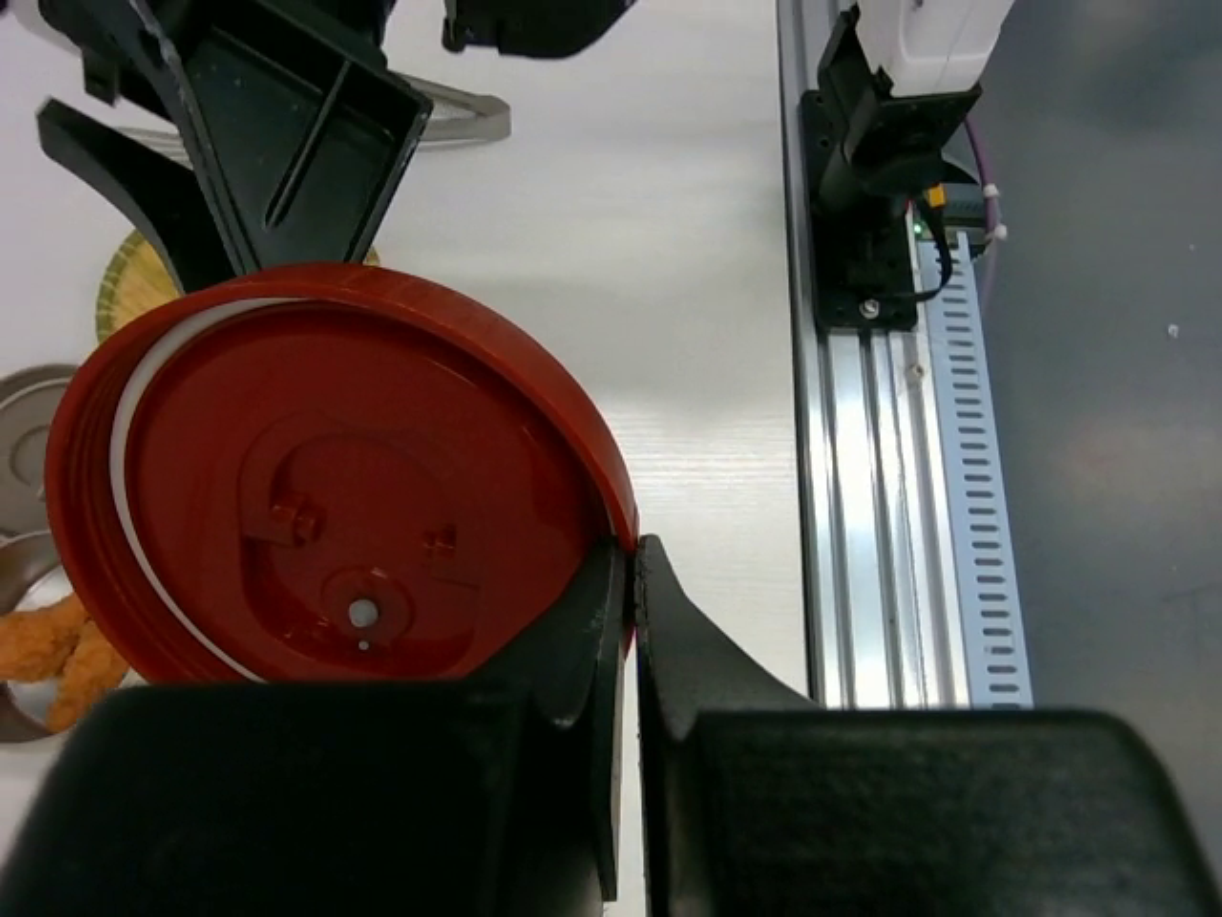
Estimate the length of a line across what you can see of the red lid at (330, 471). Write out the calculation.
Physical size ≈ 11.2 cm
Opposite edges: (46, 476), (623, 467)
Apparent size = √((623 - 46)² + (476 - 467)²) = 577 px
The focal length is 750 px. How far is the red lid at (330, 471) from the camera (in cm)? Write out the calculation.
Distance = focal length × physical size / apparent size = 750 × 11.2 / 577 = 14.6 cm
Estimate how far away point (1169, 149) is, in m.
0.57
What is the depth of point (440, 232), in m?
0.52
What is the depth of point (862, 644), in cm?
45.3
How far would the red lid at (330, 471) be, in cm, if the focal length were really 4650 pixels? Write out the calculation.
Distance = focal length × physical size / apparent size = 4650 × 11.2 / 577 = 90.3 cm
